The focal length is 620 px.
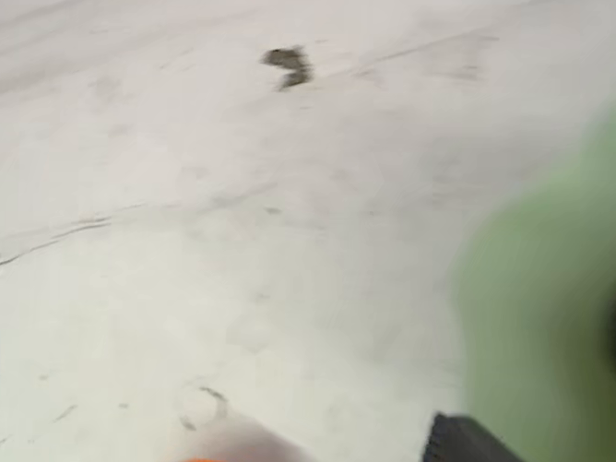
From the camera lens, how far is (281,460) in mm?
279

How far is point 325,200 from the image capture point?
0.314m

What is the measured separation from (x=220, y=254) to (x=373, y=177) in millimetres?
81

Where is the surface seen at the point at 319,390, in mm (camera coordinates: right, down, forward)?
(0, 59, 284)

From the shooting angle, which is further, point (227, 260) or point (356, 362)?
point (227, 260)

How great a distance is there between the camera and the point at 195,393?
29.6 cm

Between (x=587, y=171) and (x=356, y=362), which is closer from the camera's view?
(x=587, y=171)

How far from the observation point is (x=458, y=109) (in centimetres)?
31.3

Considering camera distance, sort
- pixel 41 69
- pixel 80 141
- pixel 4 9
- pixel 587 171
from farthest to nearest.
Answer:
pixel 4 9, pixel 41 69, pixel 80 141, pixel 587 171

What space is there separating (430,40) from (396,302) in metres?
0.126

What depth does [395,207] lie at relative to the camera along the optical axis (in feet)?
0.998

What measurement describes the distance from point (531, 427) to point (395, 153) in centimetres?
13.2

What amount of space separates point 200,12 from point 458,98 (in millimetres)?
164

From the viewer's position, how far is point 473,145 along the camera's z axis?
0.305 meters

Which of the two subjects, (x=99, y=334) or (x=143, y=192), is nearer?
(x=99, y=334)

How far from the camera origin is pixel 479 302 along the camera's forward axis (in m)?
0.222

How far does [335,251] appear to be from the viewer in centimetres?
30.4

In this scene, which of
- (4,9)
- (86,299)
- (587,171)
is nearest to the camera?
(587,171)

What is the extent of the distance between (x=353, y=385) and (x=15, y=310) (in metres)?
0.188

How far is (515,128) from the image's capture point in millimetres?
303

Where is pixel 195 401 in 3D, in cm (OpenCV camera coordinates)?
(-5.3, 7.1, 29.5)

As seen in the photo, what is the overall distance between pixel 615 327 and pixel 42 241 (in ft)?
0.888

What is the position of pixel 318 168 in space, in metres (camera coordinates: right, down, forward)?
(0.003, -0.030, 0.321)
